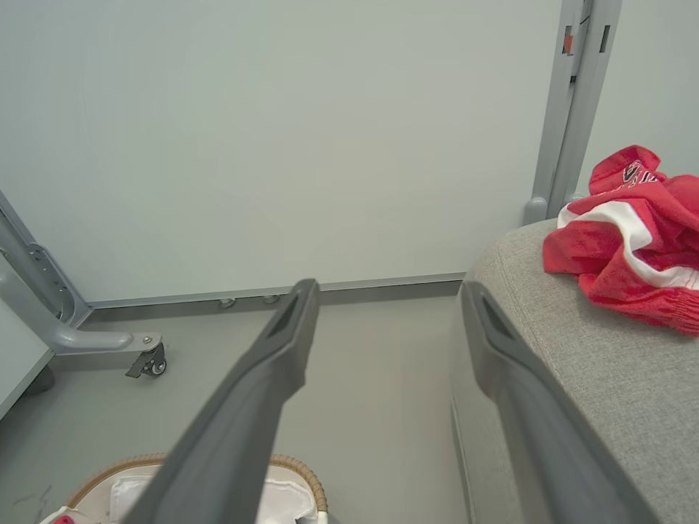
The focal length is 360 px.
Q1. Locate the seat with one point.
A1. <676, 393>

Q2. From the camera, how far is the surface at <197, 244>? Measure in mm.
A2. about 708 millimetres

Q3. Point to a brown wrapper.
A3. not visible

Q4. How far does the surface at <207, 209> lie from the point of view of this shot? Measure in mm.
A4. about 663 millimetres

